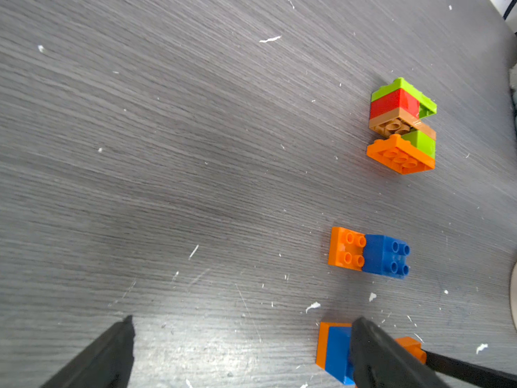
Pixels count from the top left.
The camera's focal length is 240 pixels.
Q1. In the photo, does the blue square lego brick at (x=385, y=250) appear to the left of the hand? Answer yes or no.
A1. No

Q2. is it lined up with the block at (x=348, y=241) within 0.04 m or not
Answer yes or no.
A2. No

Q3. what's the forward distance to the blue square lego brick at (x=385, y=250) from the fingertips along the tool axis
A3. About 0.098 m

